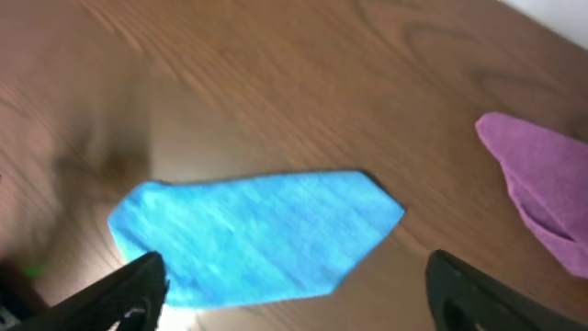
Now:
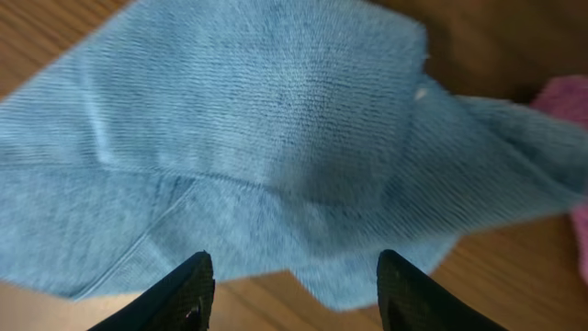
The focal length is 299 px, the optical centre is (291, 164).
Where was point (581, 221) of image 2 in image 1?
[507, 171]
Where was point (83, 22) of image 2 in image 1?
[309, 82]
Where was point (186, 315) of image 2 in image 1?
on the gripper
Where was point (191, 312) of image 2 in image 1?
on the gripper
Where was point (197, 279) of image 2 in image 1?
on the gripper
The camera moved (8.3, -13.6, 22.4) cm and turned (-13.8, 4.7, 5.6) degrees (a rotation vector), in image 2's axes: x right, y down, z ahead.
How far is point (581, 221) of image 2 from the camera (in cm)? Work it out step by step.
In image 1: (507, 171)
Lens distortion: small
Corrected for the turn = (507, 171) rotated by (13.8, -4.7, -5.6) degrees = (474, 80)
Shift in y = 80 − 221 = -141 px
Pixels from centre = 80 − 164 = -84 px
Depth = (focal length × move down − pixels from centre × move ahead) / shift = (299 × (-13.6) − (-84) × 22.4) / (-141) = (-4066.4 − (-1881.6)) / (-141) = -2184.8 / (-141) = 15.5 cm
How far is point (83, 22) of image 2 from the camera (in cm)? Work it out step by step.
In image 1: (309, 82)
Lens distortion: small
Corrected for the turn = (309, 82) rotated by (13.8, -4.7, -5.6) degrees = (272, -3)
Shift in x = 272 − 83 = 189 px
Pixels from centre = 272 − 291 = -19 px
Depth = (focal length × move right − pixels from centre × move ahead) / shift = (299 × 8.3 − (-19) × 22.4) / 189 = (2481.7 − (-425.6)) / 189 = 2907.3 / 189 = 15.4 cm
